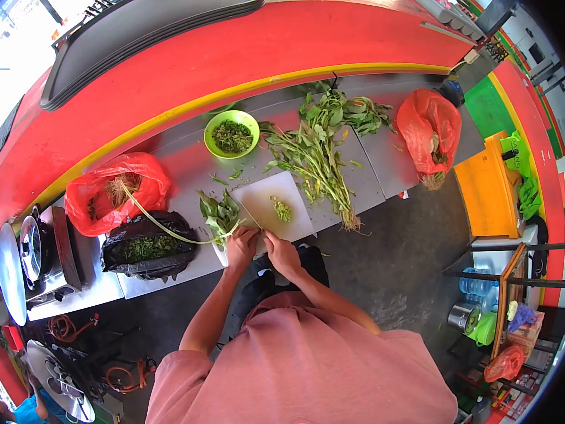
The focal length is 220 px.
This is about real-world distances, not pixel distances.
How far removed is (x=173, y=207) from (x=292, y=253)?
0.420 meters

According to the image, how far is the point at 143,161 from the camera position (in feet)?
1.931

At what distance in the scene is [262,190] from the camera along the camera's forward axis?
0.664m

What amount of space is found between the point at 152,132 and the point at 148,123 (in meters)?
0.088

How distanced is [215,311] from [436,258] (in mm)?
2096

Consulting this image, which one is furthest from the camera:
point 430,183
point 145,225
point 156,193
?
point 430,183

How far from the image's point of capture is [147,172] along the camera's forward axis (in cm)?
56.2

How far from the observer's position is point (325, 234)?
57.80 inches

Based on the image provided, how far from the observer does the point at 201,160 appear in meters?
0.671

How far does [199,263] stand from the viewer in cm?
62.3

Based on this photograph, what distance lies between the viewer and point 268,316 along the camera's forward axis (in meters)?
0.406

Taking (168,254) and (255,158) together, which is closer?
(168,254)

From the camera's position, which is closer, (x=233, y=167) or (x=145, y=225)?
(x=145, y=225)

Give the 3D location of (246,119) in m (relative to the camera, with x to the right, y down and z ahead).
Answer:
(-0.115, -0.306, 0.663)

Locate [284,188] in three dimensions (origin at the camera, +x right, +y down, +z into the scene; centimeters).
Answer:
(0.6, -7.3, 67.3)

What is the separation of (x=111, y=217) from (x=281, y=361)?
65.7 centimetres

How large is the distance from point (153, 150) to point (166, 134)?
79 mm

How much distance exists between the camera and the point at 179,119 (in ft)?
2.272

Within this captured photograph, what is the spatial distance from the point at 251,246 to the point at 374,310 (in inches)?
56.45

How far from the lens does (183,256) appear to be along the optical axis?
1.873 ft

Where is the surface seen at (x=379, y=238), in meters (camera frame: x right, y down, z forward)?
(0.769, 0.207, 1.581)

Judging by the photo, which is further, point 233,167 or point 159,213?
point 233,167

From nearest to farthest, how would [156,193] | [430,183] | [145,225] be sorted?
1. [145,225]
2. [156,193]
3. [430,183]
